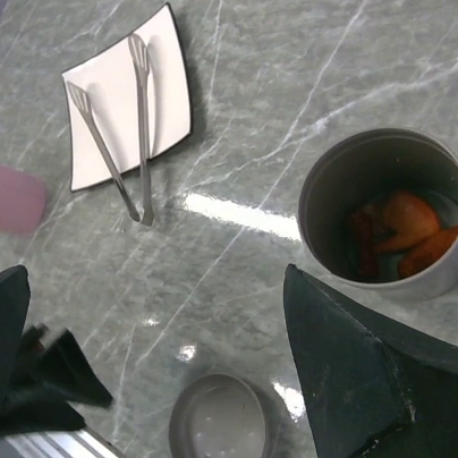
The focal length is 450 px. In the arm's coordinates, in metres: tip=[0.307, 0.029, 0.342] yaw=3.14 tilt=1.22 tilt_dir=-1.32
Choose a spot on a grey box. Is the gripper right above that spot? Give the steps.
Grey box: pixel (365, 161)
Where the gripper would land: (371, 318)
Error right in the picture ≈ 0.031 m
Error up in the picture ≈ 0.111 m
Picture right, in the arm's axes = (cos(yaw), sin(yaw)) = (cos(3.14), sin(3.14)) = (-1.000, 0.002)
Picture up, in the arm's axes = (-sin(yaw), cos(yaw)) = (-0.002, -1.000)
Move = error right · picture right + error up · picture up = 0.031 · (-1.000, 0.002) + 0.111 · (-0.002, -1.000) = (-0.031, -0.111) m
Target = tip + move = (0.307, 0.029) + (-0.031, -0.111) = (0.276, -0.082) m
Distance to move = √((-0.031)² + (-0.111)²) = 0.115 m
Lined up (within 0.02 m)? 0.115 ≥ 0.02, so no
